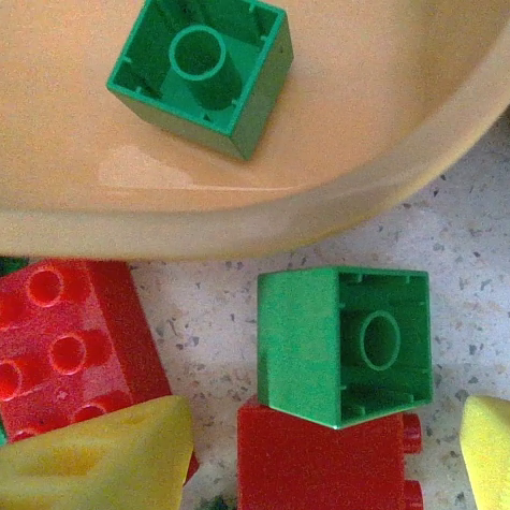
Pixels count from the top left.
**Question:** A caption banner slides in from one edge of the photo. From which edge, bottom or top, must it come to cover the green lego seen at column 350, row 349 before the red lego seen at column 304, row 467?
**Answer:** top

**Question:** Which side of centre would the green lego seen at column 350, row 349 appear on in a copy of this photo wrongly mirrored left-to-right twice, right or left?
**Answer:** right

**Question:** If detections are sorted by top-left-origin y in ascending order, which comes first, the green lego seen at column 350, row 349 or the red lego seen at column 304, row 467?
**Answer:** the green lego

